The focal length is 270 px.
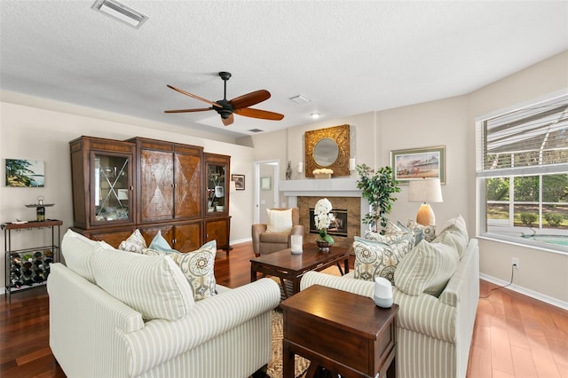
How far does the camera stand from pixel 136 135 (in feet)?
15.6

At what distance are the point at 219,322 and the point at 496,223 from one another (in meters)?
3.96

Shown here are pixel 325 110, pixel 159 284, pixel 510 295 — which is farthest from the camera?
pixel 325 110

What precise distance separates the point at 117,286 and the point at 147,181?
10.4 ft

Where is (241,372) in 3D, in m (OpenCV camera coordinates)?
(-0.25, 1.09, 1.61)

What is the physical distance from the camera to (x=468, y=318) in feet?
6.19

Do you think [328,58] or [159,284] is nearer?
[159,284]

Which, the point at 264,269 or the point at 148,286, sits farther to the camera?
the point at 264,269

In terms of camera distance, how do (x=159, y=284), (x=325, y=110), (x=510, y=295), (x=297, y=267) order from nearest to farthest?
(x=159, y=284), (x=297, y=267), (x=510, y=295), (x=325, y=110)

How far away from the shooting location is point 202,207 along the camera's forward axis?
4980 mm

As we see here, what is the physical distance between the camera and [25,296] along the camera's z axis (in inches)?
127

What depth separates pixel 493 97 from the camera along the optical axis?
3561 mm

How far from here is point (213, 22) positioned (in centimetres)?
224

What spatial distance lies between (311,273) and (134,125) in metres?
4.35

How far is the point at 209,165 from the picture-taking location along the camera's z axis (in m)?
5.20

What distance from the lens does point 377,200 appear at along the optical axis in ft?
14.6

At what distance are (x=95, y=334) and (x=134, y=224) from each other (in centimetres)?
295

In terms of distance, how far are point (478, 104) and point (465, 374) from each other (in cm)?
348

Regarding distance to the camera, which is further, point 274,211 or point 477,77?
point 274,211

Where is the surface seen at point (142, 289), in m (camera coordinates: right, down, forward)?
(-0.68, 0.48, 1.28)

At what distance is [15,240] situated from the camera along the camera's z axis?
11.4 ft

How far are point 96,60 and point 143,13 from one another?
3.78ft

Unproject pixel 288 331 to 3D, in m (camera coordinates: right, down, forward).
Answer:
(0.03, 0.76, 1.42)
